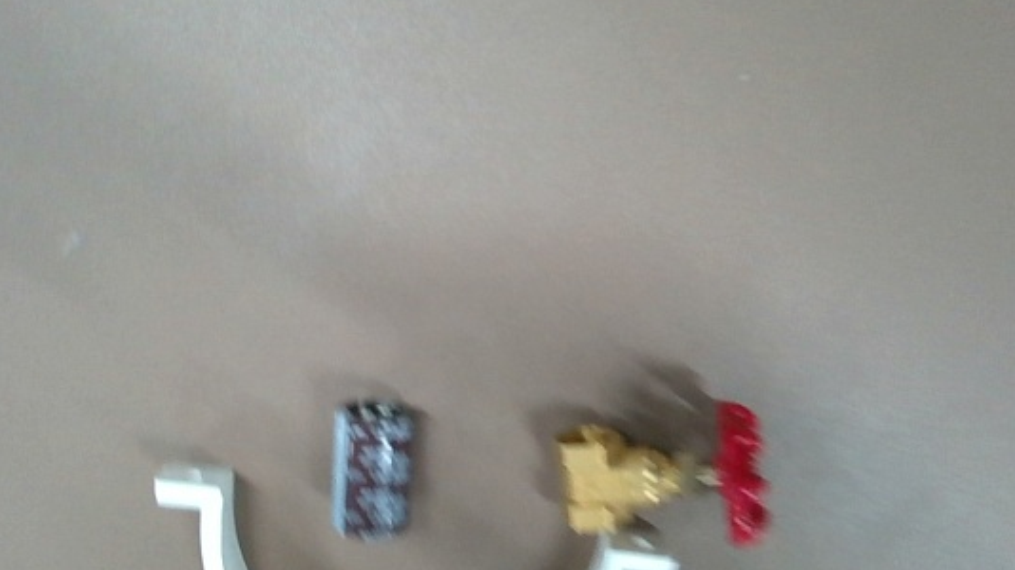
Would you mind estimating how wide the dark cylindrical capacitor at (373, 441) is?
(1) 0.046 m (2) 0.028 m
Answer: 2
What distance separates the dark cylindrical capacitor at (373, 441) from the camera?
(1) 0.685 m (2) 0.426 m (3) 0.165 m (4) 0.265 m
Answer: 4
